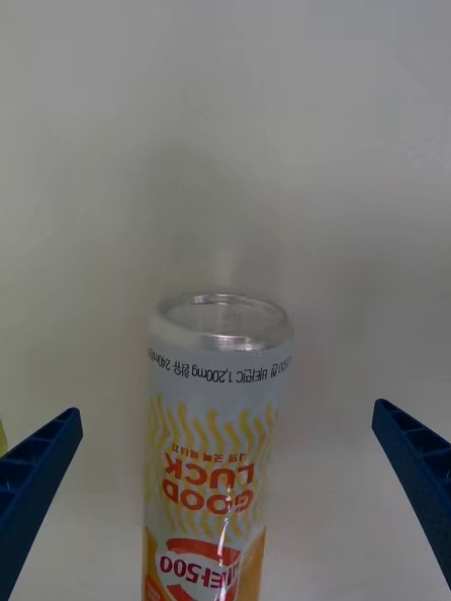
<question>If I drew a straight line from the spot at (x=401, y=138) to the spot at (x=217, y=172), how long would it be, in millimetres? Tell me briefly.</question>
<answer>The spot at (x=401, y=138) and the spot at (x=217, y=172) sit about 68 millimetres from each other.</answer>
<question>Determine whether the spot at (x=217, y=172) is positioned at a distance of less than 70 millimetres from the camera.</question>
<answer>No</answer>
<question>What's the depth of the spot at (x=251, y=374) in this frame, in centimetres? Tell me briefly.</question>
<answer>Seen from the camera, the spot at (x=251, y=374) lies at a depth of 12.2 centimetres.</answer>
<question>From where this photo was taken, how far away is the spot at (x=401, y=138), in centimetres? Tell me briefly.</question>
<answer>The camera is separated from the spot at (x=401, y=138) by 13.8 centimetres.</answer>
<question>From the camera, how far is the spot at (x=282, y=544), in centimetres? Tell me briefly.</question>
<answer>The distance between the lens and the spot at (x=282, y=544) is 19.5 centimetres.</answer>
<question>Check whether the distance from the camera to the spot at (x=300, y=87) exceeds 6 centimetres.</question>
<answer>Yes</answer>
